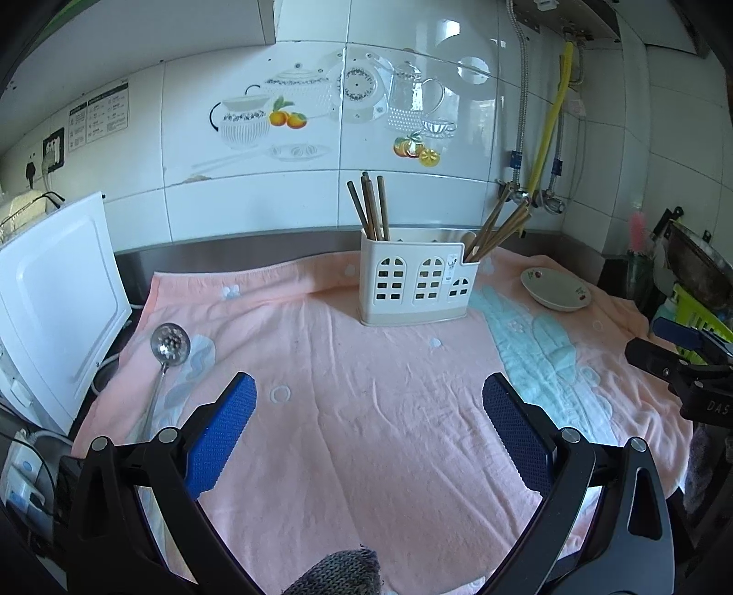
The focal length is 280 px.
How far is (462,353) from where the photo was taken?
0.399 meters

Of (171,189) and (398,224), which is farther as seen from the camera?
(398,224)

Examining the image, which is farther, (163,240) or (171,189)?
(163,240)

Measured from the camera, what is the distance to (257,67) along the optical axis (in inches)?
12.80

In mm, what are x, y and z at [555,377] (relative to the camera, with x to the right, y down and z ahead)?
(282, 125, 348)

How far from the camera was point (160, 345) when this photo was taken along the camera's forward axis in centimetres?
31.5

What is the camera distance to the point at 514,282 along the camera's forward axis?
594 mm

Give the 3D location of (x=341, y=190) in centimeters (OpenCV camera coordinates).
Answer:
(-5.1, -19.2, 48.7)

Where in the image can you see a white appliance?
(54,293)

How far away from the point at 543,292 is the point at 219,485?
0.687 meters

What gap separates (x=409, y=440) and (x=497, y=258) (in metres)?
0.494

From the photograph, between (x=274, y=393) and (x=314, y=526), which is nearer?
(x=314, y=526)

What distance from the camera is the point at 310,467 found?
0.235 m

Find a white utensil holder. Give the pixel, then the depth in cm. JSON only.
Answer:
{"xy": [412, 286], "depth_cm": 42.1}

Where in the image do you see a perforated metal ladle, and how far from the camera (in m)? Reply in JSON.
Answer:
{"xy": [168, 347], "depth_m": 0.321}

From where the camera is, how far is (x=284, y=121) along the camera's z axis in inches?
15.44

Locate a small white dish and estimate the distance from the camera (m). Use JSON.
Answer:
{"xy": [555, 289], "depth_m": 0.571}

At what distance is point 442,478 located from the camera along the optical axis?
0.757 ft

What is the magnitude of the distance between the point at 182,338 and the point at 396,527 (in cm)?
35.6

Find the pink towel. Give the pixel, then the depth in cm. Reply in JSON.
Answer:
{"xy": [367, 388], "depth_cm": 33.3}

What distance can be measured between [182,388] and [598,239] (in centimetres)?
93.3

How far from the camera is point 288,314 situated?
1.492ft
